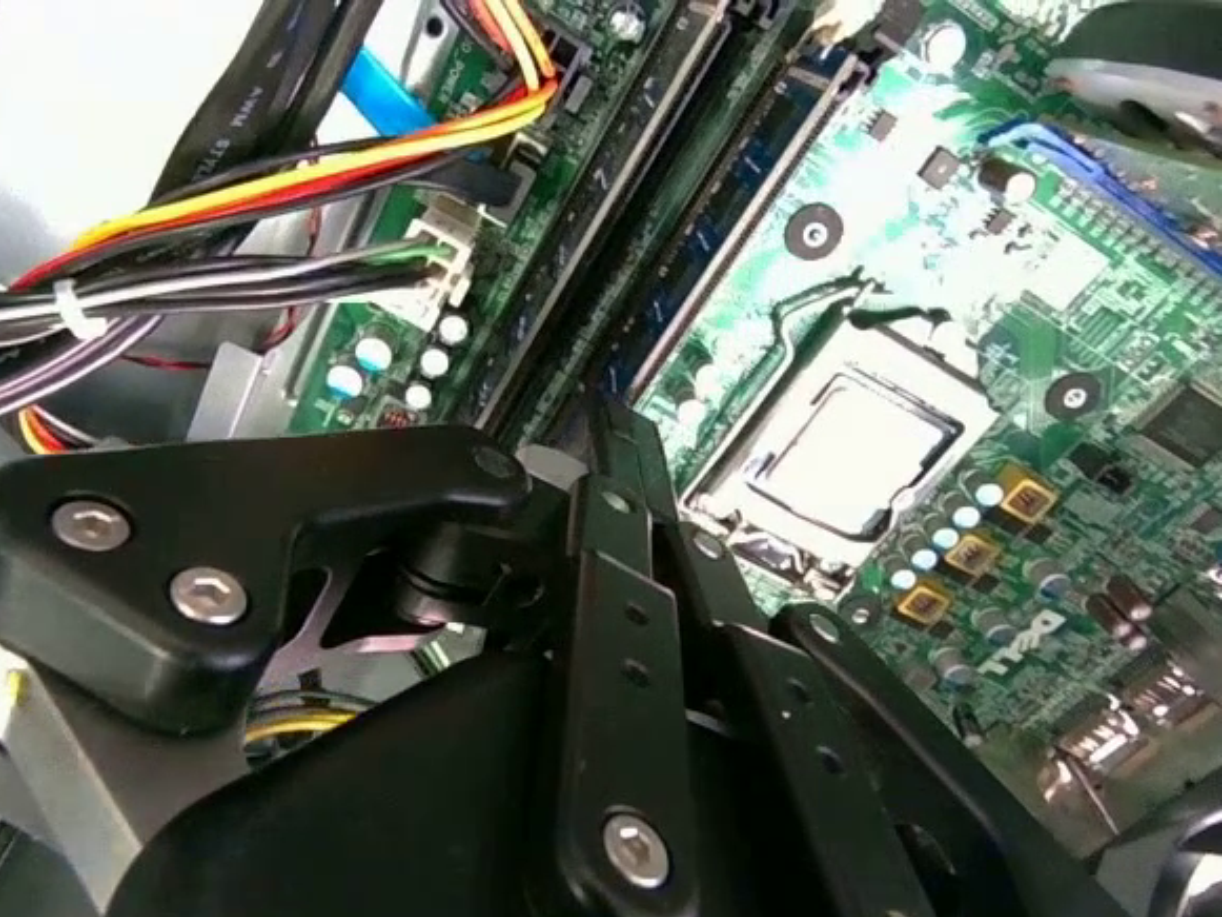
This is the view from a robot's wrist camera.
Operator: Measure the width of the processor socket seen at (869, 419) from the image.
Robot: 0.065m
